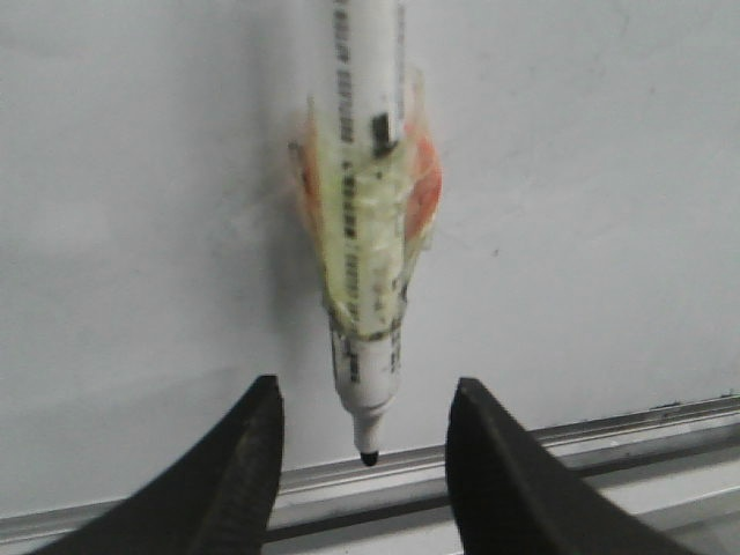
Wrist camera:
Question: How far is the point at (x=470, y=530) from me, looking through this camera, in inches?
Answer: It's 3.8 inches away.

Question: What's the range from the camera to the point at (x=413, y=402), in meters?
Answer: The depth is 0.170 meters.

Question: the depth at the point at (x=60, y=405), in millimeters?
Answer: The point at (x=60, y=405) sits about 138 millimeters away.

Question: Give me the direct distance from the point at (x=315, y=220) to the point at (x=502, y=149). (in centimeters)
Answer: Approximately 5.2 centimeters.

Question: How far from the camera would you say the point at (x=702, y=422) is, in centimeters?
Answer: The point at (x=702, y=422) sits about 21.4 centimeters away.

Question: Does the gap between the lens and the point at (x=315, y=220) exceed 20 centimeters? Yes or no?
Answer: no

